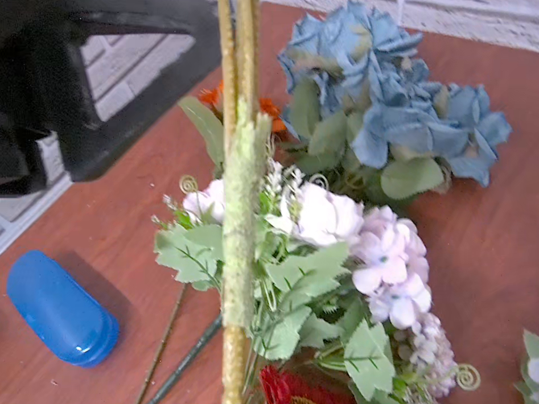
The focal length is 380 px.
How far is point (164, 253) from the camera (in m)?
0.302
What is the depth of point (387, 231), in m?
0.260
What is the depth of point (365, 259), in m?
0.261
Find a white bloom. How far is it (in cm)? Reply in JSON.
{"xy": [330, 216], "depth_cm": 23.4}
